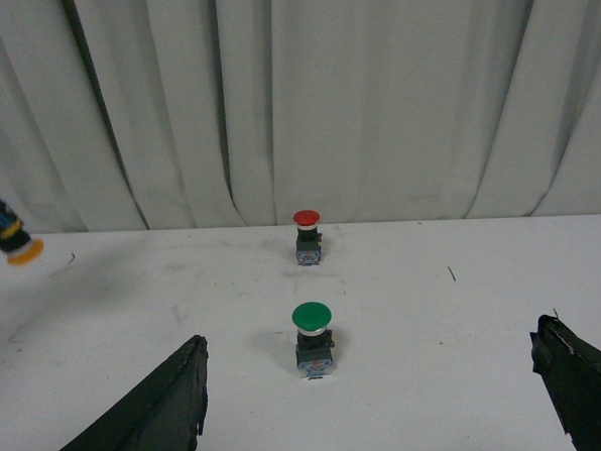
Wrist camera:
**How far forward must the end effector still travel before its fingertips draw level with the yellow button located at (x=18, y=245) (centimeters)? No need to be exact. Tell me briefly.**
About 26 centimeters, forward only.

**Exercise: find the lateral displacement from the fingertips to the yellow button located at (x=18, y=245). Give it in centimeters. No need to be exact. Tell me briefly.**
Something like 31 centimeters to the left.

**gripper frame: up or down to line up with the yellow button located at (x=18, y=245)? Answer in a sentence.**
The gripper should go down.

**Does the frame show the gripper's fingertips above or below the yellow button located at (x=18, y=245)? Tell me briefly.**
The gripper's fingertips appear below the yellow button located at (x=18, y=245) in the frame.

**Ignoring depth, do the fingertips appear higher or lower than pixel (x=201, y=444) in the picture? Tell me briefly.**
The fingertips are higher in the picture.

